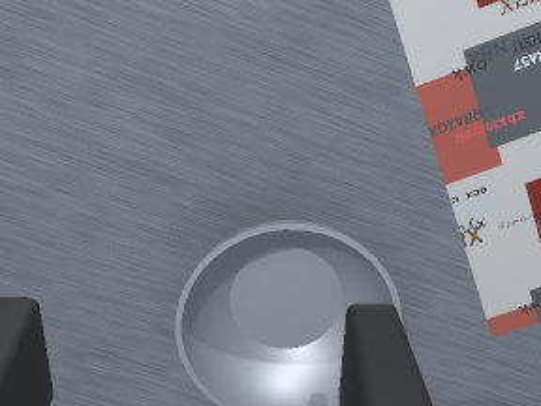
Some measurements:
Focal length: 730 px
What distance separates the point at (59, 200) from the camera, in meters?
~0.377 m.

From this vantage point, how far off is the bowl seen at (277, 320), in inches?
~15.6 in.

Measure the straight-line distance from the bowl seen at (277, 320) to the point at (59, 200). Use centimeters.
~13.2 cm.

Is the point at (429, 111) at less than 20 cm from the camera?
No.

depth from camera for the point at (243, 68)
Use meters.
~0.358 m.

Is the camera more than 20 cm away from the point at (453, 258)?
Yes.

